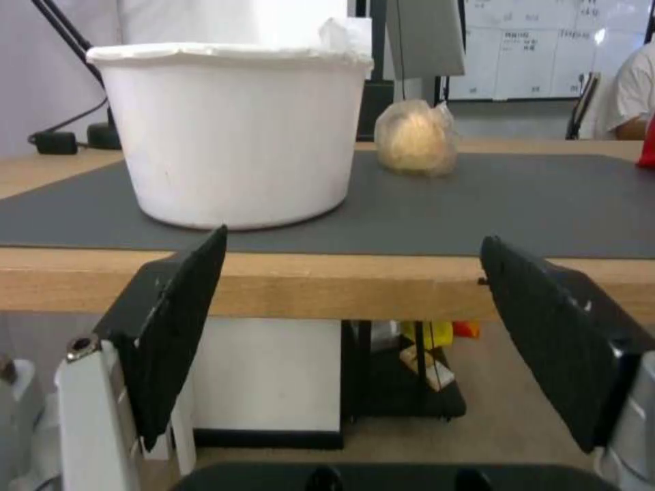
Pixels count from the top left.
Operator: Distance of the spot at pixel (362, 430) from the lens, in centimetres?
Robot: About 118.6 cm
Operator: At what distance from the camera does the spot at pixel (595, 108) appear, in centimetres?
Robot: About 192.2 cm
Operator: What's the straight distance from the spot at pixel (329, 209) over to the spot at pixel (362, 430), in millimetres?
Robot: About 1025 mm
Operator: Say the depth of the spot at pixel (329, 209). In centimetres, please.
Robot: About 31.2 cm
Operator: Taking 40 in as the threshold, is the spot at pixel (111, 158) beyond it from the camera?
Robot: No
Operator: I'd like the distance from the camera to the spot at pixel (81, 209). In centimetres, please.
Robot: About 30.6 cm
